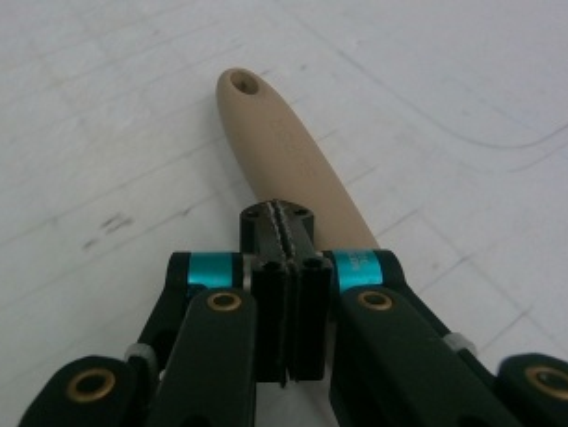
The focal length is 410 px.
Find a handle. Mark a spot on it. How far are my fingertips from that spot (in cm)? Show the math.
Where the fingertips would meet: at (263, 245), depth ≈ 11.2 cm
Handle: at (290, 175), depth ≈ 9.8 cm
Forward = object depth - fingertip depth = 9.8 - 11.2 = -1.4 cm
Right of the fingertips ≈ 0.5 cm
Down from the fingertips ≈ -1.8 cm
Distance = √(forward² + right² + down²) = √((-1.4)² + 0.5² + (-1.8)²) = 2.3 cm
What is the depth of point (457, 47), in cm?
16.6
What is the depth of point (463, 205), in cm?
12.4
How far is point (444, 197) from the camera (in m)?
0.126
